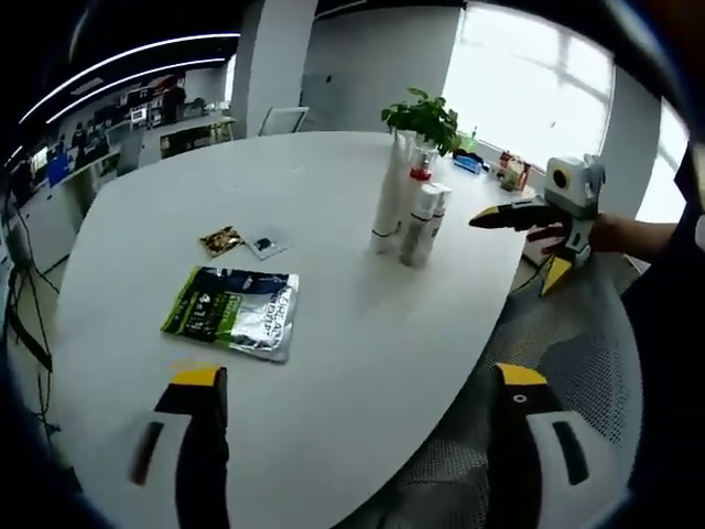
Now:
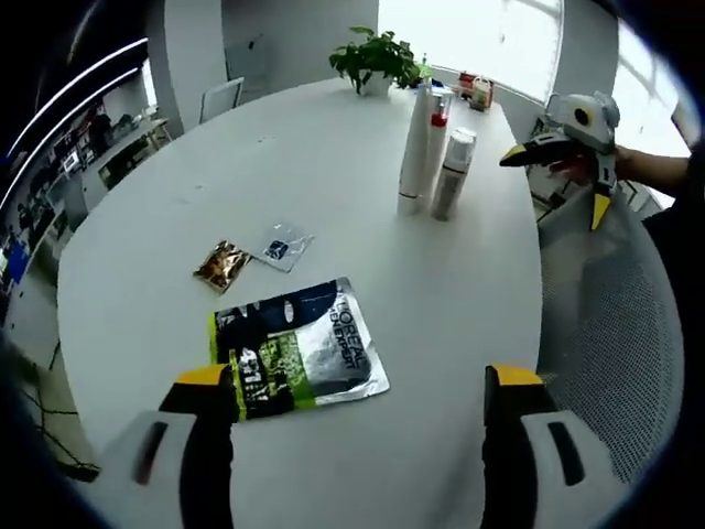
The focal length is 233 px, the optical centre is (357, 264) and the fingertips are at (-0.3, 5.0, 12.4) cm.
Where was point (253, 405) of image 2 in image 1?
[190, 329]
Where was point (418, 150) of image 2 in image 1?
[389, 194]
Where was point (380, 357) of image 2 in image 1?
[292, 338]
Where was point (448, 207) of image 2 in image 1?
[413, 252]
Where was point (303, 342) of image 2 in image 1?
[244, 304]
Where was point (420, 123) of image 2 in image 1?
[392, 171]
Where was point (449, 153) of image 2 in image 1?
[418, 202]
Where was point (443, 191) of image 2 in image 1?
[408, 236]
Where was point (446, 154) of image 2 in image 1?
[415, 203]
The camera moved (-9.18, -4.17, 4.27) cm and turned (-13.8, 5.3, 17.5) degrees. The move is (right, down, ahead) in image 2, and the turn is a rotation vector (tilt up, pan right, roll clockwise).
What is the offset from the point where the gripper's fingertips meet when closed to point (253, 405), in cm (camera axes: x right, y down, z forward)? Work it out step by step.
In image 1: (190, 329)
Lens distortion: large, but it has little effect on this depth
Corrected for the turn = (190, 329) rotated by (13.8, -5.3, -17.5) degrees = (187, 324)
Shift in y = 324 − 405 = -81 px
Pixels from centre = 324 − 264 = 60 px
Depth = (focal length × move down − pixels from centre × move ahead) ÷ shift = (233 × (-4.17) − 60 × 4.27) ÷ (-81) = (-971.61 − 256.2) ÷ (-81) = -1227.81 ÷ (-81) = 15.2 cm
Right of the camera ≈ -8.5 cm
Down from the camera ≈ 11.6 cm
From the fingertips = (right, down, depth) − fingertips = (-8.5, 11.6, 15.2) − (-0.3, 5.0, 12.4) = (-8.2, 6.6, 2.8) cm
Between the fingers? no
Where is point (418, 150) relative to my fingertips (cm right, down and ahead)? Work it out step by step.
In image 1: (389, 194)
Lens distortion: too large to triangulate
Estimated depth ≈ 22.8 cm
Right of the camera ≈ 6.7 cm
Down from the camera ≈ -12.5 cm
From the fingertips = (right, down, depth) − fingertips = (6.7, -12.5, 22.8) − (-0.3, 5.0, 12.4) = (7.0, -17.5, 10.4) cm
Between the fingers? no
